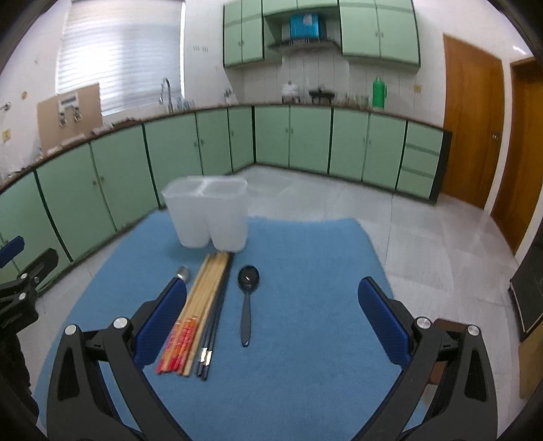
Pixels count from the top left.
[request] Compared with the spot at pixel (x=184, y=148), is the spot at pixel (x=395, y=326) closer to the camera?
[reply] Yep
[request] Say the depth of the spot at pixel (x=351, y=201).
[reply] 1.67 meters
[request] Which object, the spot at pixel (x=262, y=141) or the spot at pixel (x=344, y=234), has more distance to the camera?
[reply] The spot at pixel (x=262, y=141)
